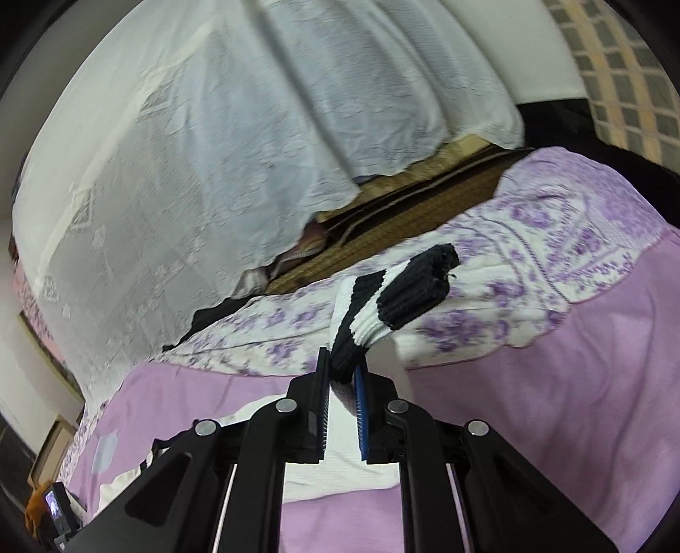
Question: How far apart, point to point, are the spot at <558, 320> and the spot at <292, 217>? In cm, please.
Answer: 49.1

Question: Work out how far the spot at <530, 300> is from the camera's viewpoint. In cm, please.
Answer: 21.2

Question: What's the depth of the spot at <528, 157> in this frame? In cm, please.
Answer: 33.8

